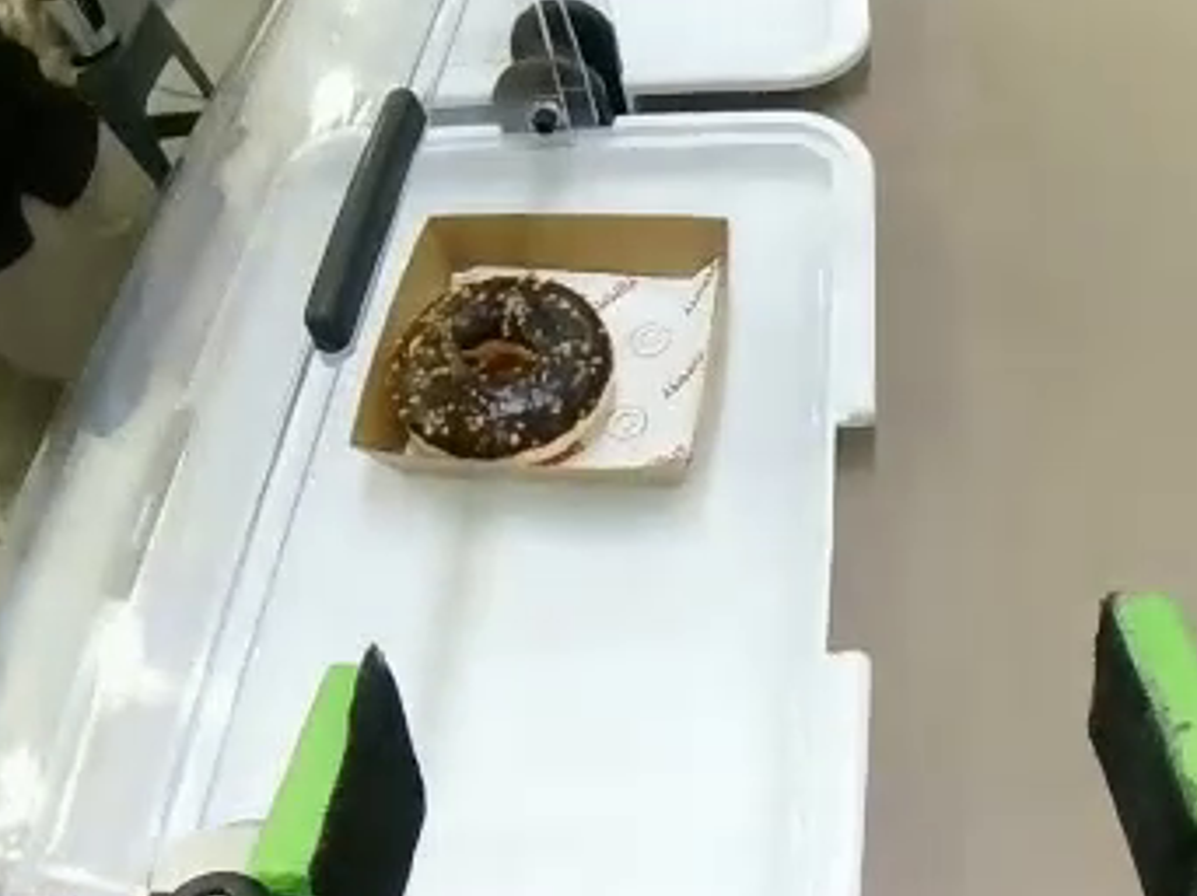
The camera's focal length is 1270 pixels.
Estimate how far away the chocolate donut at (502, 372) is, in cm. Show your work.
Real span: about 9.2 cm
Opposite edges: (393, 369), (610, 369)
Apparent span = 610 - 393 = 217 px
Depth = focal length * real span / apparent span = 1270 * 9.2 / 217 = 53.8 cm
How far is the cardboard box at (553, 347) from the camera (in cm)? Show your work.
Real span: about 14.6 cm
Opposite edges: (378, 342), (718, 352)
Apparent span = sqrt((718 - 378)^2 + (352 - 342)^2) = 340 px
Depth = focal length * real span / apparent span = 1270 * 14.6 / 340 = 54.5 cm
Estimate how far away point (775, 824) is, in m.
0.399
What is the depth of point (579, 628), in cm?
46.2
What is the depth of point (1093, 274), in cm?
54.9
